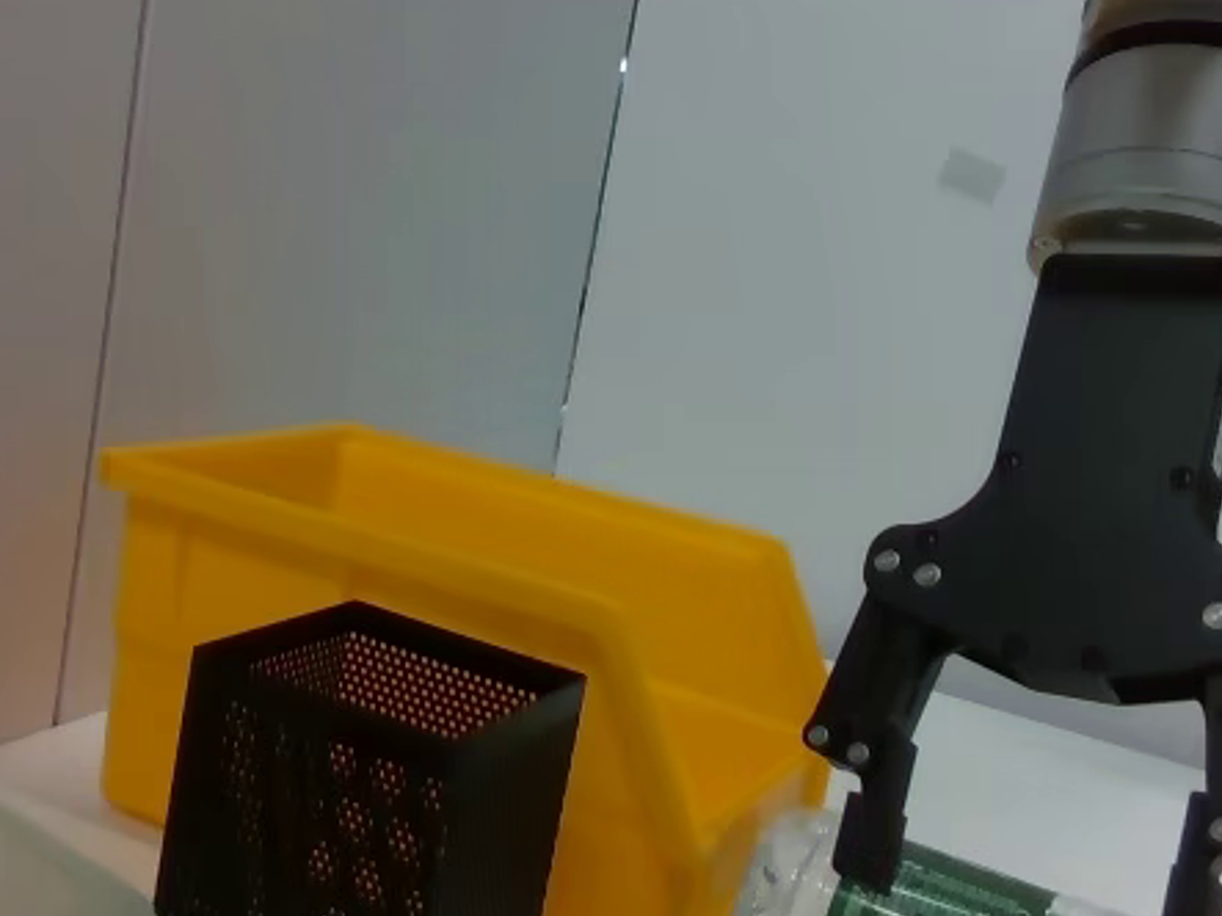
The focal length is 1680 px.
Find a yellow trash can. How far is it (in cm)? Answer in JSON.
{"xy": [677, 611], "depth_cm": 58.5}
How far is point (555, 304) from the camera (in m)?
0.94
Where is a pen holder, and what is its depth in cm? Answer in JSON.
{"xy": [371, 776], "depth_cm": 36.6}
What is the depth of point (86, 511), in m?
0.61
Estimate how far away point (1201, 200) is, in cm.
32.1
